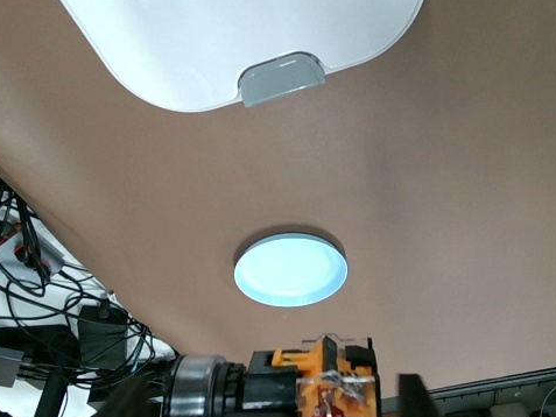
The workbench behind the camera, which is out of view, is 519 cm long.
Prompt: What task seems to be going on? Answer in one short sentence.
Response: The task isn't clear, but the gripper may be working near a round pale blue disc.

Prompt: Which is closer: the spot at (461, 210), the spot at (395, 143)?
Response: the spot at (395, 143)

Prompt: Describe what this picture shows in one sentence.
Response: A brown surface holds a round pale blue disc and part of a white object with a grey tab, with tangled black cables and an orange, black and silver gripper mechanism along the lower edge.

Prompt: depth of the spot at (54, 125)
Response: about 54.5 cm

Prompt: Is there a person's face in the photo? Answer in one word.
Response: No

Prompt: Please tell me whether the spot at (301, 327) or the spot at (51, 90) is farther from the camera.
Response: the spot at (301, 327)

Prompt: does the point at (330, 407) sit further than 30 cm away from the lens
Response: no

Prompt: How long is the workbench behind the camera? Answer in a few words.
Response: 519 cm

